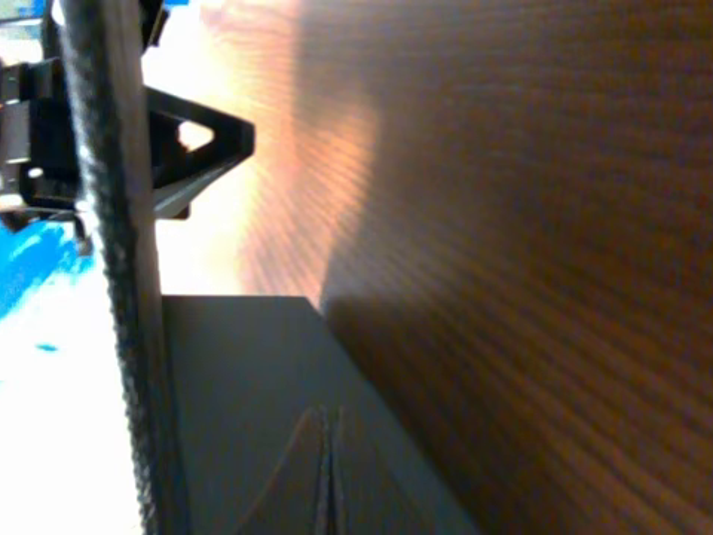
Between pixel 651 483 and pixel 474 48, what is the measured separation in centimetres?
13.2

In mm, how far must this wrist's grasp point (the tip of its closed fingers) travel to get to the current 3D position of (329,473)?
27

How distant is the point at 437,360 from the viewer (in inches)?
6.80

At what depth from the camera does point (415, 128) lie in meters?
0.190

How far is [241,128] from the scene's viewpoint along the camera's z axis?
8.18 inches

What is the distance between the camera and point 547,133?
132mm

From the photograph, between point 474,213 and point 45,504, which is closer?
point 474,213

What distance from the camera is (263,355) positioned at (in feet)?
0.649

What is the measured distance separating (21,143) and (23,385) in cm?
120.6

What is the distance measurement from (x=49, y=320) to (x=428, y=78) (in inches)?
49.92

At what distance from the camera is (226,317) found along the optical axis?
8.95 inches

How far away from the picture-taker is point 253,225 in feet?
1.317

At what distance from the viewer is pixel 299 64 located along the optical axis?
0.314 meters

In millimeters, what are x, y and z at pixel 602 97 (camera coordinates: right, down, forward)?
(59, -41, 119)

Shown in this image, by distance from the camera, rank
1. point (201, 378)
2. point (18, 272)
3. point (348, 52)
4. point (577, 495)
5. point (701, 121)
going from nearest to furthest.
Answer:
point (701, 121), point (577, 495), point (201, 378), point (348, 52), point (18, 272)

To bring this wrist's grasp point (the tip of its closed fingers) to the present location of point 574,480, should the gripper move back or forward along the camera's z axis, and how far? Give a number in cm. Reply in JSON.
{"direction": "forward", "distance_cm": 2.7}

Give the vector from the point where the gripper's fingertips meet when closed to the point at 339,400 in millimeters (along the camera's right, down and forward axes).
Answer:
(0, 16, 90)

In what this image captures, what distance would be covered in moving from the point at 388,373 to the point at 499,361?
0.214 ft

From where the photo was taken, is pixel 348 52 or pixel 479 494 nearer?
pixel 479 494

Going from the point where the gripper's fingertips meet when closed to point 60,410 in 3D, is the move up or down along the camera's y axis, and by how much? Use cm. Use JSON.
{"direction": "down", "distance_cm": 32.8}

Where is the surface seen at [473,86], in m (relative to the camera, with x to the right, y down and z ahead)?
(0.038, -0.059, 0.160)

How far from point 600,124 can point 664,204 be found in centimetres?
2.6

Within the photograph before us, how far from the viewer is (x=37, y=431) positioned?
3.769ft

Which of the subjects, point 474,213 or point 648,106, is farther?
point 474,213

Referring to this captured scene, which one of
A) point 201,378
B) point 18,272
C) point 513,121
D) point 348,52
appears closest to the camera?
point 513,121

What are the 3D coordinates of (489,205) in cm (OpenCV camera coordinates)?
(4.1, -1.9, 15.1)

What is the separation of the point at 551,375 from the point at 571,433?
15mm
